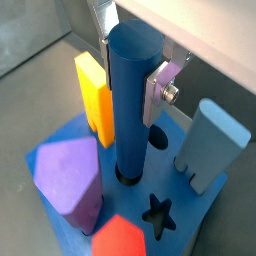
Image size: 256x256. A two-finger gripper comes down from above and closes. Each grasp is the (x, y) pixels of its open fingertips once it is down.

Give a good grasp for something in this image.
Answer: [[187, 113], [238, 176]]

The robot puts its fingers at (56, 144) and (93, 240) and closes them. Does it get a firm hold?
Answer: Yes

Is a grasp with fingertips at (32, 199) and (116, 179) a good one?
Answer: Yes

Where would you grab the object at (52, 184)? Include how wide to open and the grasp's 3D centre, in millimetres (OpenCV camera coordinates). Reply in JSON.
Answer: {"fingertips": [[42, 221], [110, 156]], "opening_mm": 78, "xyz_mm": [-45, 44, 156]}

